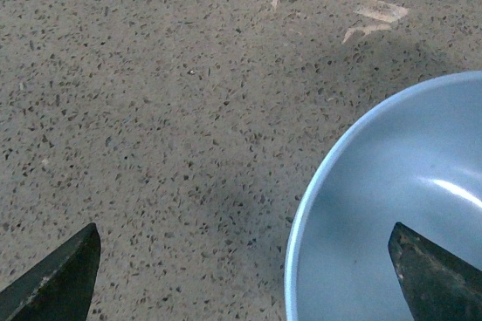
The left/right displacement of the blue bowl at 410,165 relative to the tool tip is 7.9 centimetres right.
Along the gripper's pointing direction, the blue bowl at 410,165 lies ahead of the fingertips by 5.2 centimetres.
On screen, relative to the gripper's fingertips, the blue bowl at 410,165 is higher.
